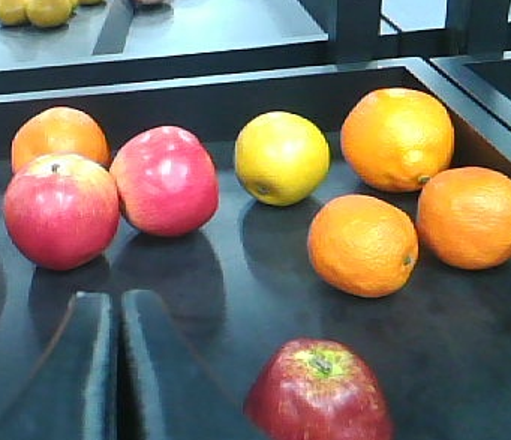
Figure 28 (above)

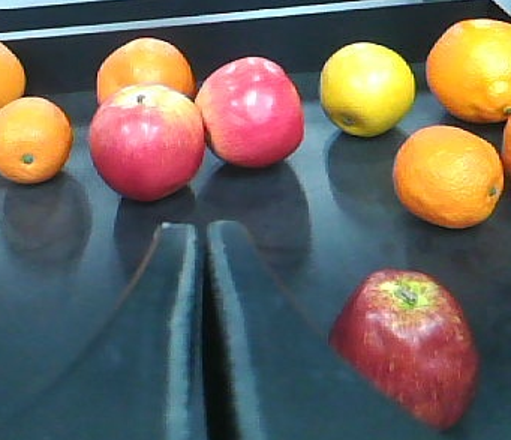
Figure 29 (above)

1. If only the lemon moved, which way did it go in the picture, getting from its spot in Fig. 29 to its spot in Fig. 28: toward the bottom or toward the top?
Toward the bottom.
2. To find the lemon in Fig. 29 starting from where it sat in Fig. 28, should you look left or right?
Right.
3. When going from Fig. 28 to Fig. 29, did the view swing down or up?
Down.
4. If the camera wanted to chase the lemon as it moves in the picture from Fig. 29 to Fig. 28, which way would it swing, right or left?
Left.
